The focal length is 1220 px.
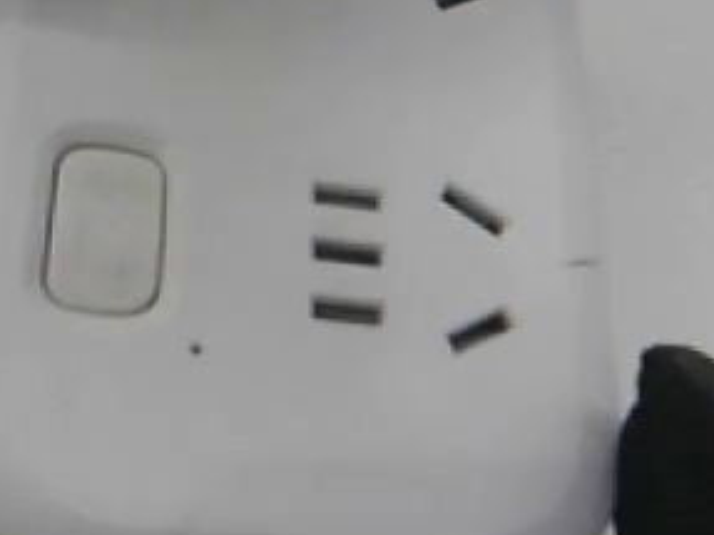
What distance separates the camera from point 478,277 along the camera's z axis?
13.0cm

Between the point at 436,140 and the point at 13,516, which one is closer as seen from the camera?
the point at 13,516

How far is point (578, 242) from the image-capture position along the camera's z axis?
0.443 feet

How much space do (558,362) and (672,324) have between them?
2.12 inches

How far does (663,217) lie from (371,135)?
0.07 meters

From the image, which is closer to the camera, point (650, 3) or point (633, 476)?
point (633, 476)

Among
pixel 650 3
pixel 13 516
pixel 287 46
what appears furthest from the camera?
pixel 650 3

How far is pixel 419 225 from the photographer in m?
0.13

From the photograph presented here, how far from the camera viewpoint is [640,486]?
125 millimetres

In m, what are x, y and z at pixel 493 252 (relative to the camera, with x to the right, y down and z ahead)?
(0.014, -0.002, 0.131)

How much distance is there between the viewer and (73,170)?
123mm

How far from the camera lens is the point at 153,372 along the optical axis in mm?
117

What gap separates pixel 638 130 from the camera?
0.618 feet

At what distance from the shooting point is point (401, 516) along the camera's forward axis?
0.391ft

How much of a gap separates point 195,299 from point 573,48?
57 mm

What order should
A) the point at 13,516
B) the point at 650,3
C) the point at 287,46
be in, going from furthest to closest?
the point at 650,3
the point at 287,46
the point at 13,516

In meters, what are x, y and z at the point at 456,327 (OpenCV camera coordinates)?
(0.010, 0.006, 0.127)

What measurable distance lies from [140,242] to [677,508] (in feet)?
0.18

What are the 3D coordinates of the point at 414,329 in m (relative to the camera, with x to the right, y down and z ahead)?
(0.006, 0.006, 0.125)

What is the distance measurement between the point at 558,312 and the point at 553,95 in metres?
0.03

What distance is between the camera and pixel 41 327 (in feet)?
0.38

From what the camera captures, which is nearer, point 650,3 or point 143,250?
point 143,250
